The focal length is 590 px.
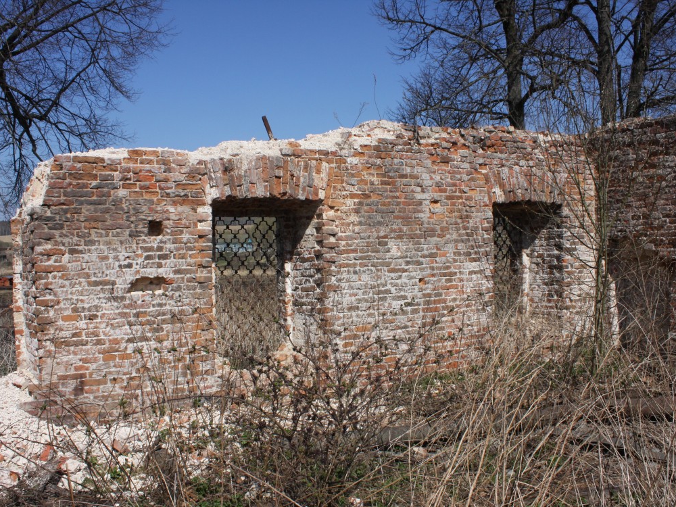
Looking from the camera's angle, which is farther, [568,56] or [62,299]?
[568,56]

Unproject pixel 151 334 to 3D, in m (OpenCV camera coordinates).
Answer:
(-1.55, 0.67, 4.93)

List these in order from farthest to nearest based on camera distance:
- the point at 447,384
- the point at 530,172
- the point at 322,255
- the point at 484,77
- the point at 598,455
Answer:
the point at 484,77 → the point at 530,172 → the point at 322,255 → the point at 447,384 → the point at 598,455

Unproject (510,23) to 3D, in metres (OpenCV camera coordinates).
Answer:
(3.87, -5.18, 13.31)

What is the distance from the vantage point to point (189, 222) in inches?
200

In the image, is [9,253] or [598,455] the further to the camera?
[9,253]

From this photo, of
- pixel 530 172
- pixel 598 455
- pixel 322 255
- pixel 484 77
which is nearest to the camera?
pixel 598 455

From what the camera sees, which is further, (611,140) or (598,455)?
(611,140)

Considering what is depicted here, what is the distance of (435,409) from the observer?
413 centimetres

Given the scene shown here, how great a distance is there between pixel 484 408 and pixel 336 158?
290 centimetres

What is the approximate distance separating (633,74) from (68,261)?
12646 mm

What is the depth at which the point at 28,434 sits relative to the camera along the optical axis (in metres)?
4.32

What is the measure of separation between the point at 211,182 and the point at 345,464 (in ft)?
9.30

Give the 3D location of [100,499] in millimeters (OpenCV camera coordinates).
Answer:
(-1233, 1278, 3076)

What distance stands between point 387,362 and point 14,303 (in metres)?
3.53

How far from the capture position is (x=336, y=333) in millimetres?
5524

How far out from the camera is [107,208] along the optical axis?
483cm

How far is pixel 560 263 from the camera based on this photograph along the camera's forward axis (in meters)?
7.11

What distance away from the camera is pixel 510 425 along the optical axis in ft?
10.9

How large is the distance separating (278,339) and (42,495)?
3.59m

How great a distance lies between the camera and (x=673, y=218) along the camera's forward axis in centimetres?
654

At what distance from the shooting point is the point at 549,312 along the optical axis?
720 centimetres

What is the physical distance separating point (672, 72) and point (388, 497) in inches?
480
